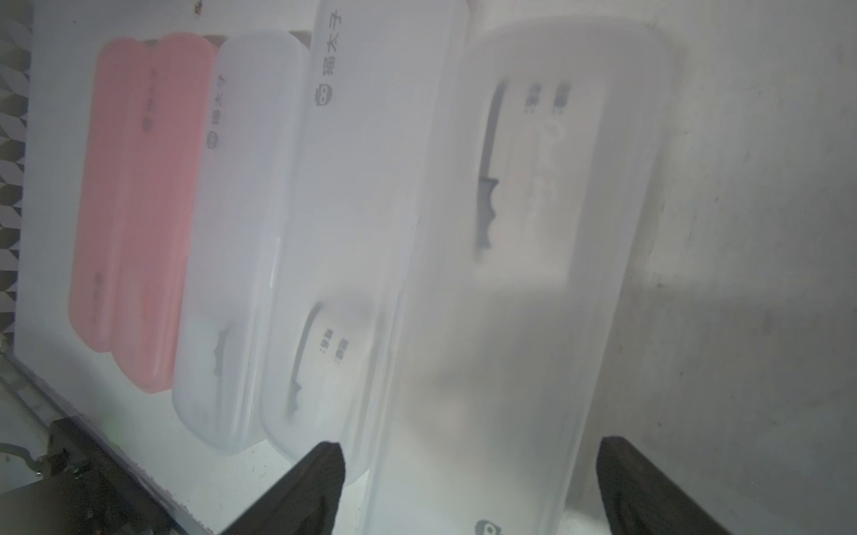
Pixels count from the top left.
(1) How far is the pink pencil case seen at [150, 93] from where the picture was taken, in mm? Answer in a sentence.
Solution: Relative to the camera, the pink pencil case seen at [150, 93] sits at a depth of 208 millimetres.
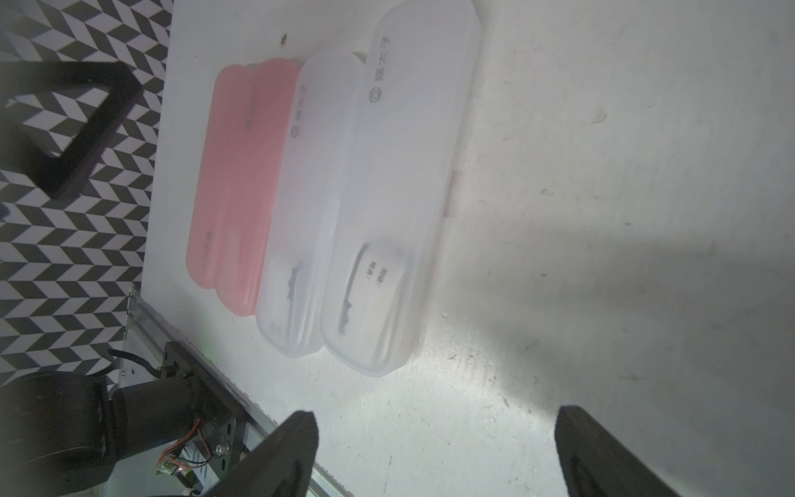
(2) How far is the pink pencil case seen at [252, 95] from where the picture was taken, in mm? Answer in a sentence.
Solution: Relative to the camera, the pink pencil case seen at [252, 95] sits at a depth of 263 millimetres.
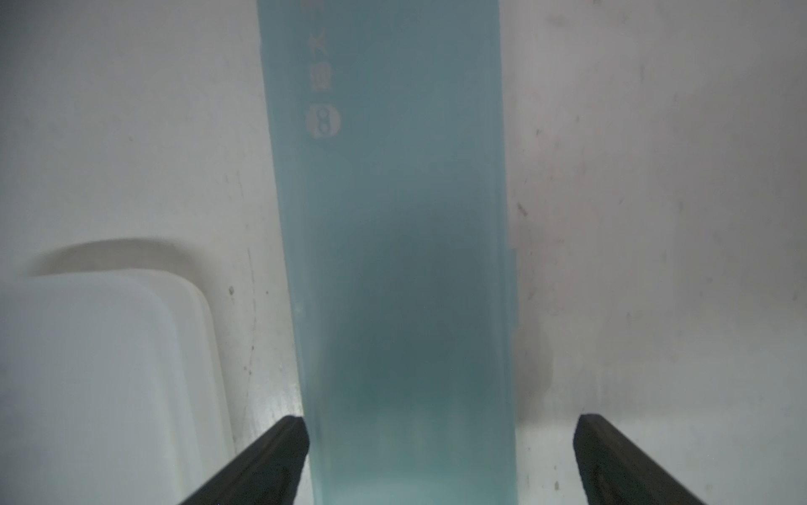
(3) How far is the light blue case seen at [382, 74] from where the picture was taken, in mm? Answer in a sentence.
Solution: Relative to the camera, the light blue case seen at [382, 74] sits at a depth of 99 millimetres.
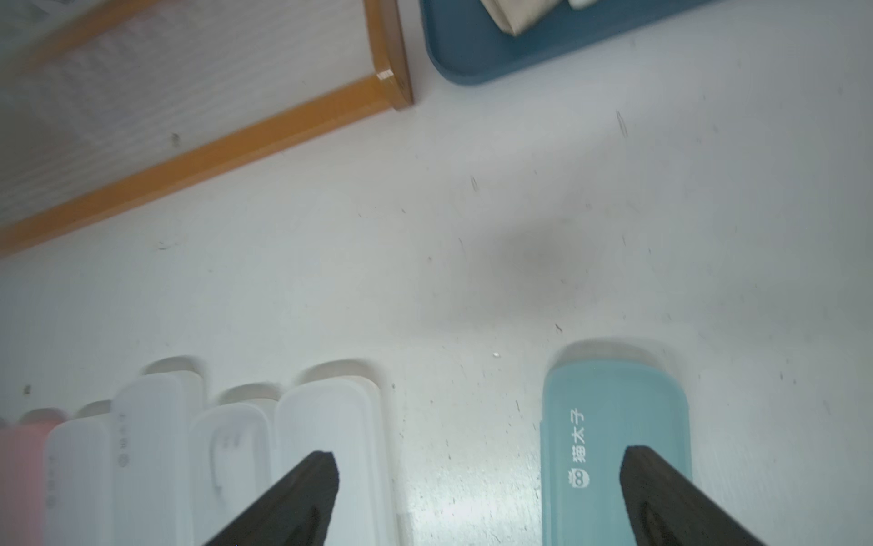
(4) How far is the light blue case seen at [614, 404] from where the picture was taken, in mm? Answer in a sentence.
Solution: Relative to the camera, the light blue case seen at [614, 404] sits at a depth of 176 millimetres.
